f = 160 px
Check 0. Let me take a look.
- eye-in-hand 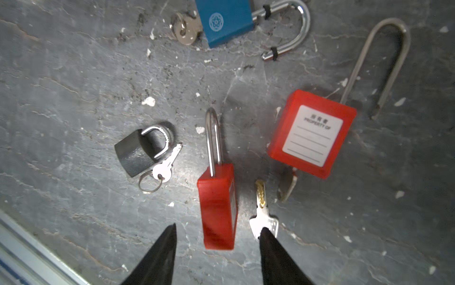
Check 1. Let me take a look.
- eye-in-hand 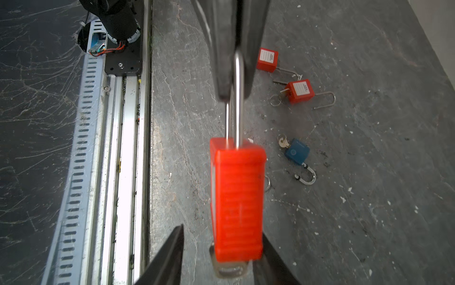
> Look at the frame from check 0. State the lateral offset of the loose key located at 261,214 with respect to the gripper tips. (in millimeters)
right by 39 millimetres
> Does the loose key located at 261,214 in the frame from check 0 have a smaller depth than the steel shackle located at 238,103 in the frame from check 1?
no
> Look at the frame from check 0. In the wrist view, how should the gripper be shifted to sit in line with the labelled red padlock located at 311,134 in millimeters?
right by 62 millimetres, up by 45 millimetres
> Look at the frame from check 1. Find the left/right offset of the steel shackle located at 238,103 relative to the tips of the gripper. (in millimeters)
right by 9 millimetres
